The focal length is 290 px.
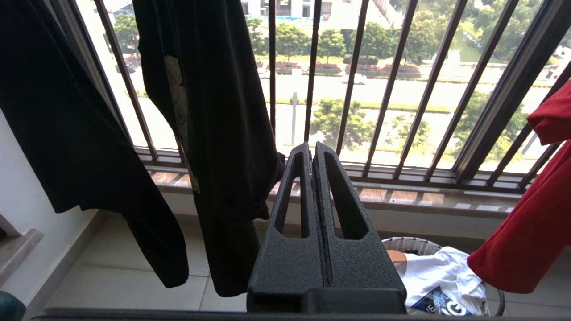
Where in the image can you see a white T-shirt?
(441, 271)

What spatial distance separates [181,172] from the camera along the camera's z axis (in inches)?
49.81

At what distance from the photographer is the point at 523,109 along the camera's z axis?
994 millimetres

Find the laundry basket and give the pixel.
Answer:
[407,244]
